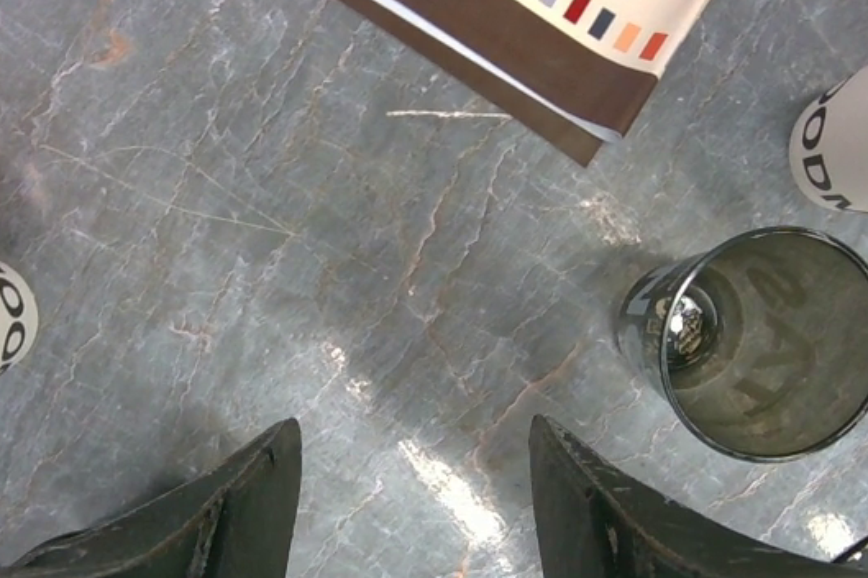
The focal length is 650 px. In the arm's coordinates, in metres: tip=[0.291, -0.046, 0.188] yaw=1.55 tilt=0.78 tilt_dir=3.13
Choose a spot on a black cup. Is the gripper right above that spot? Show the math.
Black cup: at (767, 357)
Where the gripper would land: (419, 353)
Gap right in the picture: about 0.163 m
Gap up in the picture: about 0.000 m
Picture right, in the arm's axes = (cos(yaw), sin(yaw)) = (cos(1.55), sin(1.55)) = (0.021, 1.000)
Picture up, in the arm's axes = (-sin(yaw), cos(yaw)) = (-1.000, 0.021)
Move = gap right * picture right + gap up * picture up = 0.163 * (0.021, 1.000) + 0.000 * (-1.000, 0.021) = (0.003, 0.163) m
Goal = tip + move = (0.291, -0.046) + (0.003, 0.163) = (0.294, 0.117) m
Distance to move = sqrt(0.003^2 + 0.163^2) = 0.163 m
Lined up (within 0.02 m)? 0.163 >= 0.02, so no
